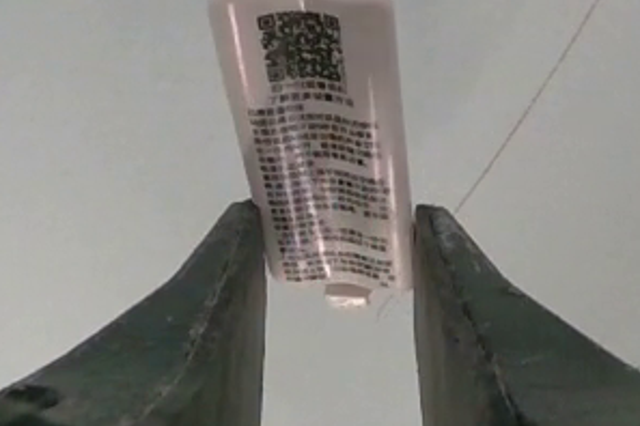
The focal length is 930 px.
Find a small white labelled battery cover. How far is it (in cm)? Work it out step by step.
Pixel: (315, 145)
Edge pixels: (241, 149), (404, 134)
Size in pixels = √((404 - 241)² + (149 - 134)²) = 164 px
Real size ≈ 2.3 cm
Distance from the camera = focal length · real size / size in pixels = 930 · 2.3 / 164 = 13.0 cm
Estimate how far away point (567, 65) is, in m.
0.182
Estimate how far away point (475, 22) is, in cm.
17.9
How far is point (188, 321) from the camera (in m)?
0.093
